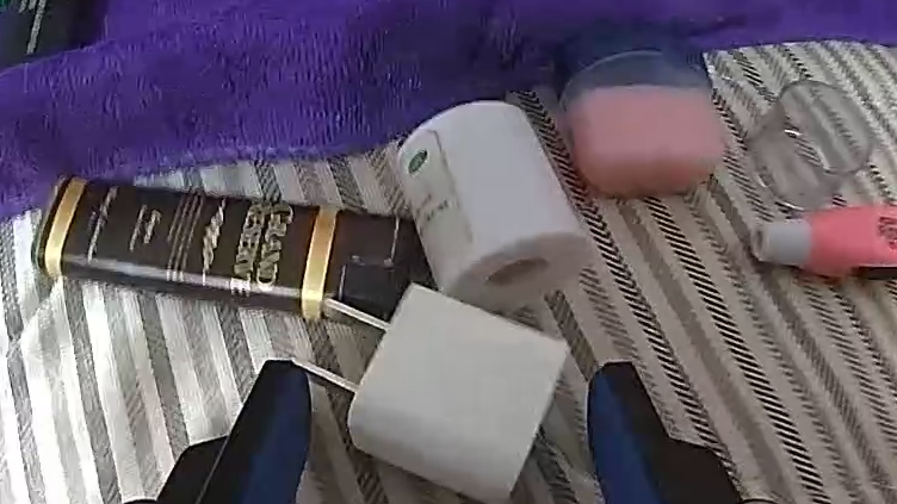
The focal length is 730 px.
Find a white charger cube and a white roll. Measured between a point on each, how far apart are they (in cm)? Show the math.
White charger cube: at (456, 410), depth ~ 10.7 cm
White roll: at (492, 201), depth ~ 12.6 cm
Difference in the image plane ~ 3.2 cm
Depth difference = 12.6 - 10.7 = 1.9 cm
Total distance = sqrt(difference in the image plane**2 + depth difference**2) = sqrt(3.2**2 + 1.9**2) = 3.7 cm
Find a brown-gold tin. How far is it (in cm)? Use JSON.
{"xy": [223, 249], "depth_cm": 13.5}
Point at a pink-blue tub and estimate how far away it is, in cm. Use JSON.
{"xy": [641, 118], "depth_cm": 14.9}
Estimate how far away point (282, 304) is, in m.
0.133
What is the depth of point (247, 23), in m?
0.130
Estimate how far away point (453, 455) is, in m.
0.105
